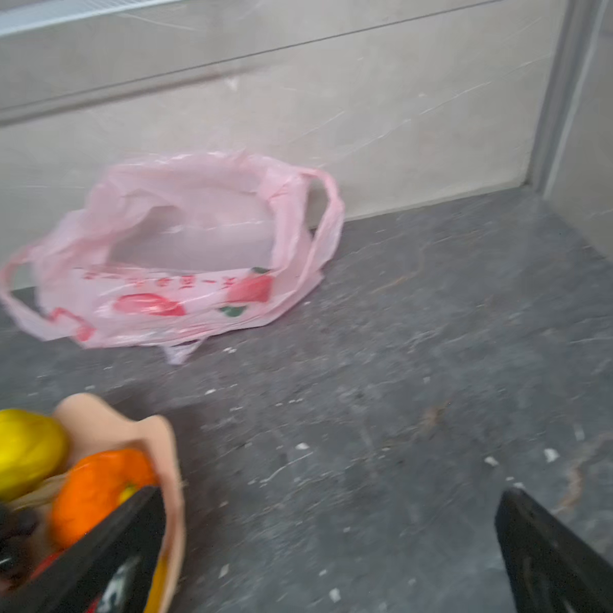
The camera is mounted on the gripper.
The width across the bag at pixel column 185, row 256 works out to 12.3 inches.
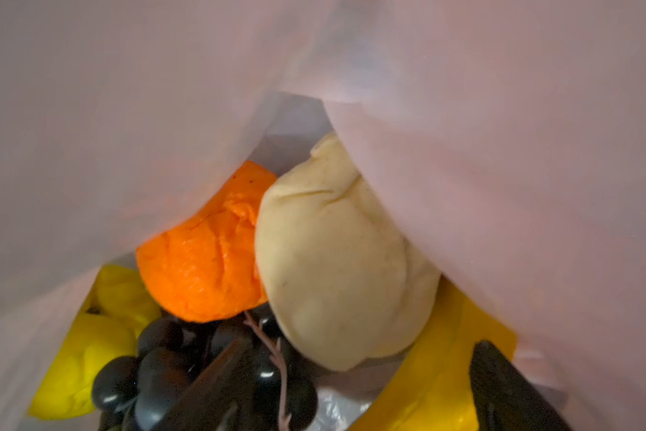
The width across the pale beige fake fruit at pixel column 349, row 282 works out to 1.9 inches.
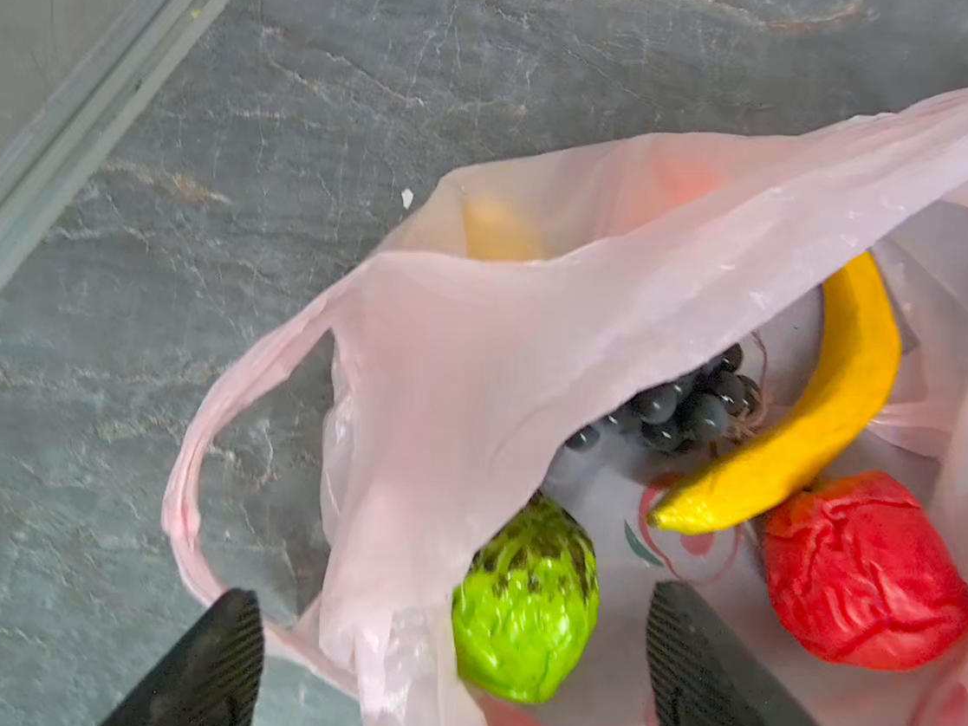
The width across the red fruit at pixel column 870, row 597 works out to 2.6 inches.
